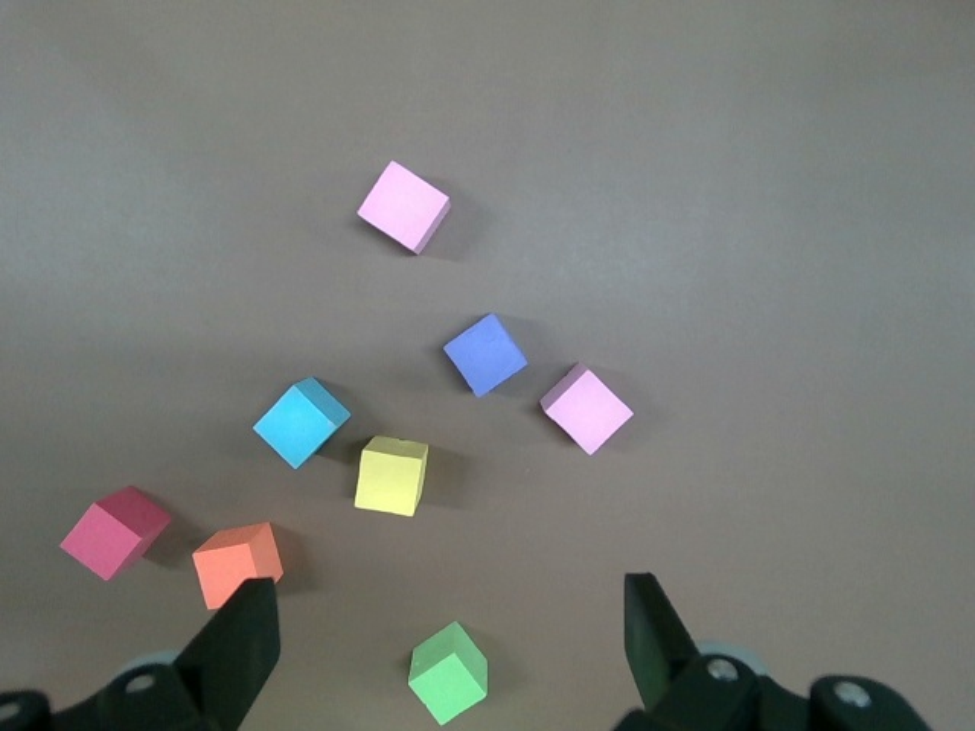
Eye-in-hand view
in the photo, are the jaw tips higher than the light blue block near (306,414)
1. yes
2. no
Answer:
2
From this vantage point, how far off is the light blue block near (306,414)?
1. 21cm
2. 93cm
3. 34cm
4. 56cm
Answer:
4
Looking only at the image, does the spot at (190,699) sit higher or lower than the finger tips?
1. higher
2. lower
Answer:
2
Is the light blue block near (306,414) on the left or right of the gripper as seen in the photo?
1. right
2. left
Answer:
2
